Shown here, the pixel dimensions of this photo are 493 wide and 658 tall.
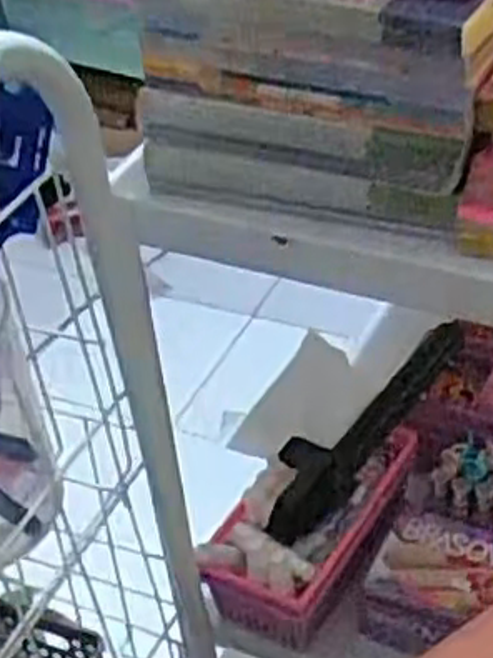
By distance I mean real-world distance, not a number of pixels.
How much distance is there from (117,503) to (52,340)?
0.16 meters

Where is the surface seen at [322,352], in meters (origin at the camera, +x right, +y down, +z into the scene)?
(0.075, 0.024, 1.011)

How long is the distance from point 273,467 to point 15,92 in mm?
510

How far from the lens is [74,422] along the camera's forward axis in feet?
2.48

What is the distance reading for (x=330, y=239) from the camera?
0.64 m

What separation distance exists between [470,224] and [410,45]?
0.10 metres

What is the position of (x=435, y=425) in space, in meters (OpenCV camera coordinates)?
(0.189, 0.097, 1.015)

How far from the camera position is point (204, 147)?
662mm

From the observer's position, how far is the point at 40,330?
0.71 meters

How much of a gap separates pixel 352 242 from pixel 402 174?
0.05m

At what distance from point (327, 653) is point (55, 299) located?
46.5 centimetres

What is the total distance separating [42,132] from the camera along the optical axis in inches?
23.62

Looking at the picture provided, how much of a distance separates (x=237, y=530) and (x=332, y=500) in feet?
0.31

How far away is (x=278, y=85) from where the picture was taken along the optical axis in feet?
2.02

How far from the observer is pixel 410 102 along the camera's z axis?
589mm

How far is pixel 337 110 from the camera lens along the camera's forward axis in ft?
2.01

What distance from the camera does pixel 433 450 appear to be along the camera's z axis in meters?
0.99

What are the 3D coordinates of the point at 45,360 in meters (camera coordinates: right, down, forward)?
(-0.138, 0.024, 0.726)
